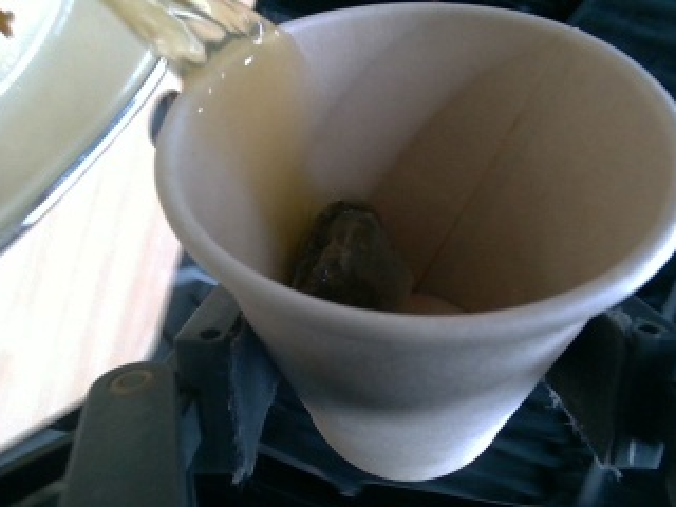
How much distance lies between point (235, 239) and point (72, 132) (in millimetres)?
76

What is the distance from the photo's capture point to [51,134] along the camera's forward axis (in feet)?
0.41

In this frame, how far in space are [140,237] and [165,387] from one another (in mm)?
371

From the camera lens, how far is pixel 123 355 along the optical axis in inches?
17.94

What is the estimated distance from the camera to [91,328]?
0.39 metres

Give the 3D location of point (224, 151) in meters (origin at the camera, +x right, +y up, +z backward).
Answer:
(-0.018, 0.017, -0.077)

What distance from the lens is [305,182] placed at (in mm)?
100

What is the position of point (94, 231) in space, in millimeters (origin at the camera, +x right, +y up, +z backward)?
(-177, 16, -346)

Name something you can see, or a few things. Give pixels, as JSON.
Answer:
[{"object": "wet tea bag", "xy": [349, 256]}]

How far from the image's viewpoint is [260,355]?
8.4 cm

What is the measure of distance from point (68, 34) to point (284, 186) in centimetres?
8.7

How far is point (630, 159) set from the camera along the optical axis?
0.07m

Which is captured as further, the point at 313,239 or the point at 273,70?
the point at 313,239

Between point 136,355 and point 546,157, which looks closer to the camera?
point 546,157

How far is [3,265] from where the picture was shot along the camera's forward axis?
0.28m

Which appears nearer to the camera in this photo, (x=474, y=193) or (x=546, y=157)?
(x=546, y=157)

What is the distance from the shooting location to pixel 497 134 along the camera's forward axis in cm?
9.1

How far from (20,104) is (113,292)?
305mm
